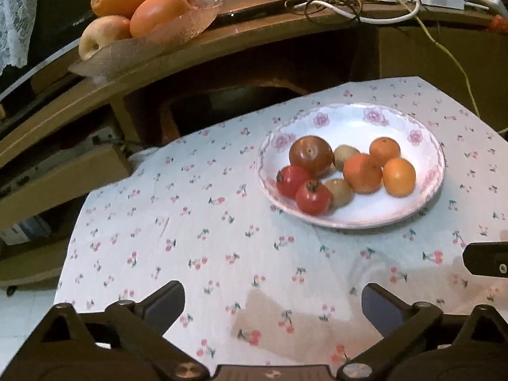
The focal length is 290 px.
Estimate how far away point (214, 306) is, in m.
0.220
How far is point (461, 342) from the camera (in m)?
0.062
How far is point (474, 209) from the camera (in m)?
0.221
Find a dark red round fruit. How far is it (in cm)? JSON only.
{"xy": [292, 176], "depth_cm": 24.6}
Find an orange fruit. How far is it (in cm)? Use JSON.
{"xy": [363, 174], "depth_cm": 23.7}
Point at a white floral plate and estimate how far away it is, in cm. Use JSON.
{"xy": [356, 124], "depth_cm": 31.3}
